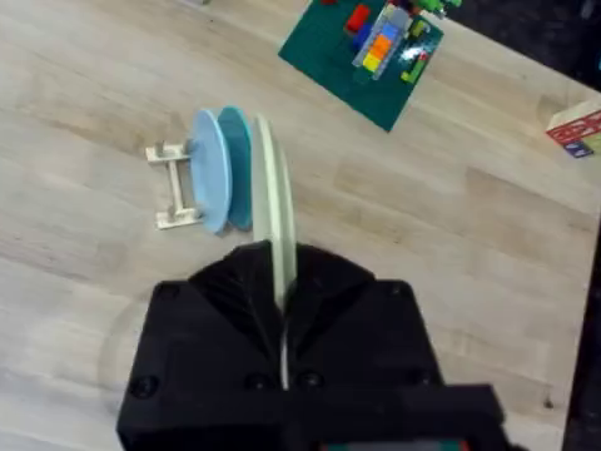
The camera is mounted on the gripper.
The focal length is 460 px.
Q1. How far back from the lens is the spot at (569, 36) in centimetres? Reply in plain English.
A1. It's roughly 184 centimeters from the lens.

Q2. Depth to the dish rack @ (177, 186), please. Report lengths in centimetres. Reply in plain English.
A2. Looks like 47 centimeters.

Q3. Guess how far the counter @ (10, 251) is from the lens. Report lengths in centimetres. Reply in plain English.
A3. About 42 centimeters.

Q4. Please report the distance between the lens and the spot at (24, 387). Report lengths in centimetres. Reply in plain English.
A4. About 41 centimeters from the camera.

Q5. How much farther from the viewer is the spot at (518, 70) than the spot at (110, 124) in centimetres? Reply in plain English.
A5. Close to 17 centimeters.

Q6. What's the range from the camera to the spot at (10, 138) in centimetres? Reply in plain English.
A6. About 43 centimeters from the camera.

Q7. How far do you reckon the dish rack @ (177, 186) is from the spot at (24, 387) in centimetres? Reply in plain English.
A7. I'd say 24 centimeters.

